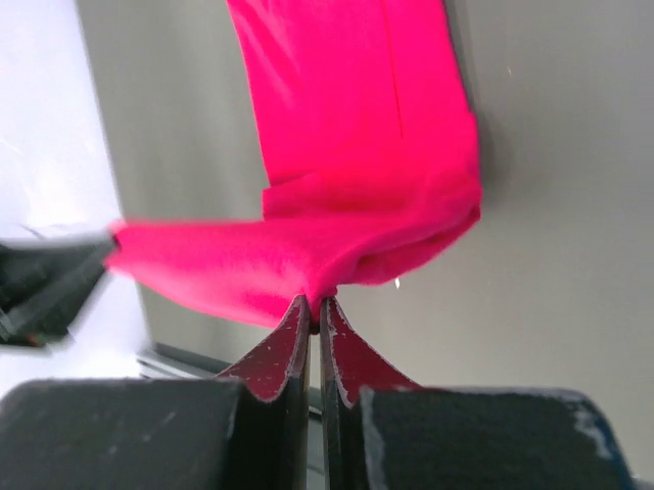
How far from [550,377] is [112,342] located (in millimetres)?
730

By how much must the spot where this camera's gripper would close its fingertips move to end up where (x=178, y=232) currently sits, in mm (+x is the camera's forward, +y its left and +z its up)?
(88, 84, 30)

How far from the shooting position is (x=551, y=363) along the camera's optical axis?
10.11 inches

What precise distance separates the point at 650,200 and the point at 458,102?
0.121 meters

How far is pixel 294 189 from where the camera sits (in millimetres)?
357

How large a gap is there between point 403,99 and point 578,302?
17.2 centimetres

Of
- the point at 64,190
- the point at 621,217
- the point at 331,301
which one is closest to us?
the point at 331,301

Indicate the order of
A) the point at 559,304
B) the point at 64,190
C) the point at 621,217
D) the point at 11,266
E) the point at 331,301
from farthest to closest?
the point at 64,190 → the point at 11,266 → the point at 559,304 → the point at 621,217 → the point at 331,301

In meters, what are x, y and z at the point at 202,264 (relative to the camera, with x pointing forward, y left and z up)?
(0.210, 0.065, -0.009)

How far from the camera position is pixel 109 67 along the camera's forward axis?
60.3cm

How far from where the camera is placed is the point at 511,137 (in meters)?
0.246

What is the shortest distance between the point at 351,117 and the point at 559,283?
0.599 feet

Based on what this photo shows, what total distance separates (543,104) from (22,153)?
743mm

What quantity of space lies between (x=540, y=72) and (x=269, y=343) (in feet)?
0.744

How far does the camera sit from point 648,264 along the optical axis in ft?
0.697

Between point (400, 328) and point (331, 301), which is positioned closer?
point (331, 301)

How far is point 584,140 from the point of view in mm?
221

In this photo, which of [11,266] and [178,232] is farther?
[11,266]

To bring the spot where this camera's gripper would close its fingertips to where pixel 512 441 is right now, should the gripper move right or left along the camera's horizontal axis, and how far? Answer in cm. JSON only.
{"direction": "right", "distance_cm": 1.8}

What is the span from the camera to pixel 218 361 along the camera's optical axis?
0.555 meters

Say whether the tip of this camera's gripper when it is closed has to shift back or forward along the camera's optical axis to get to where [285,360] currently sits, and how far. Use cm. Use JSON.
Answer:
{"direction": "back", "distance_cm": 6.3}

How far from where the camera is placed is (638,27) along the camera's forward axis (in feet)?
0.647

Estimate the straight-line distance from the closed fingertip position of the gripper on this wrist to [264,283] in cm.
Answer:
3.9

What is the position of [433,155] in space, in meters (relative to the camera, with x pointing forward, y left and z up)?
(0.266, -0.071, 0.062)

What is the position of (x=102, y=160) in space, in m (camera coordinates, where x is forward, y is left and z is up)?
(0.700, 0.396, 0.155)

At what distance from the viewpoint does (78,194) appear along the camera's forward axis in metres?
0.694
